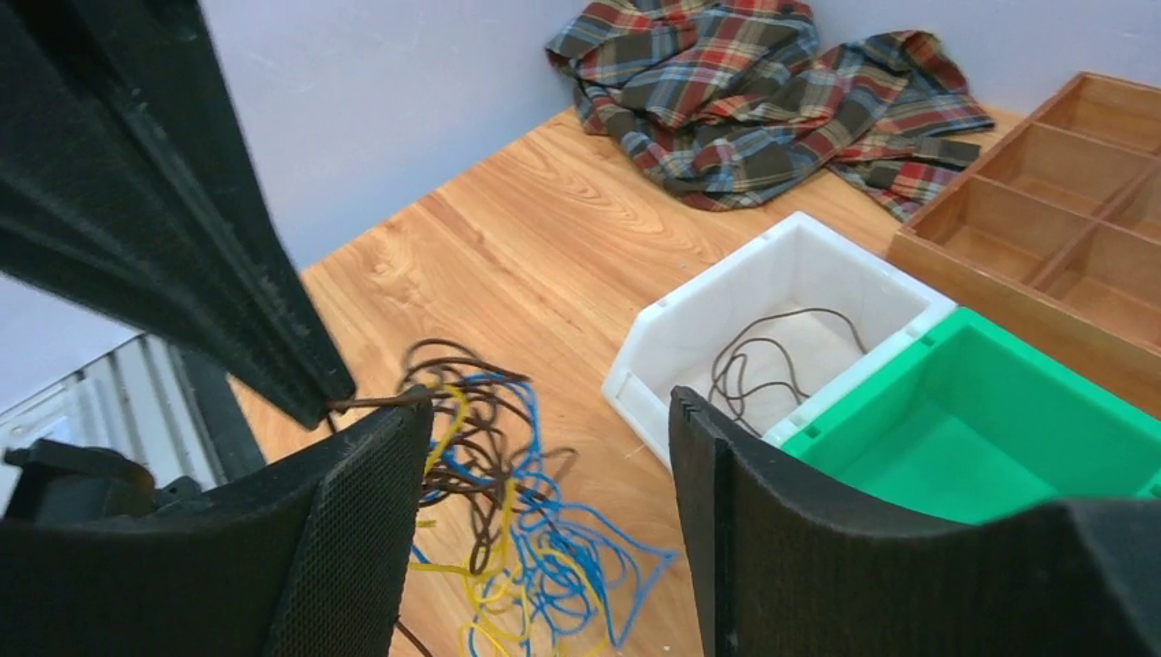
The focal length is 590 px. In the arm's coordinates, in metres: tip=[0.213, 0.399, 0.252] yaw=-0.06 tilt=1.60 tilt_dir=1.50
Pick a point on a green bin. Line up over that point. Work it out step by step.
Green bin: pixel (978, 431)
Spot straight below the gripper: (639, 646)
Error right in the image ≈ 0.219 m
Error up in the image ≈ 0.108 m
Image right, in the arm's axes = (cos(yaw), sin(yaw)) = (cos(-0.06), sin(-0.06)) = (0.998, -0.060)
Image up, in the arm's axes = (-sin(yaw), cos(yaw)) = (0.060, 0.998)
Move = error right * image right + error up * image up = 0.219 * (0.998, -0.060) + 0.108 * (0.060, 0.998) = (0.225, 0.095) m
Goal = tip + move = (0.213, 0.399) + (0.225, 0.095) = (0.438, 0.494) m
Distance to move = sqrt(0.225^2 + 0.095^2) = 0.244 m
Lined up before moving (within 0.02 m)? 0.244 >= 0.02, so no
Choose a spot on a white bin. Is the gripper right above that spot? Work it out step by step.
White bin: pixel (800, 267)
Spot straight below the gripper: (639, 646)
Error right in the image ≈ 0.136 m
Error up in the image ≈ 0.230 m
Image right, in the arm's axes = (cos(yaw), sin(yaw)) = (cos(-0.06), sin(-0.06)) = (0.998, -0.060)
Image up, in the arm's axes = (-sin(yaw), cos(yaw)) = (0.060, 0.998)
Move = error right * image right + error up * image up = 0.136 * (0.998, -0.060) + 0.230 * (0.060, 0.998) = (0.150, 0.221) m
Goal = tip + move = (0.213, 0.399) + (0.150, 0.221) = (0.363, 0.620) m
Distance to move = sqrt(0.150^2 + 0.221^2) = 0.267 m
Lined up (within 0.02 m)? 0.267 >= 0.02, so no
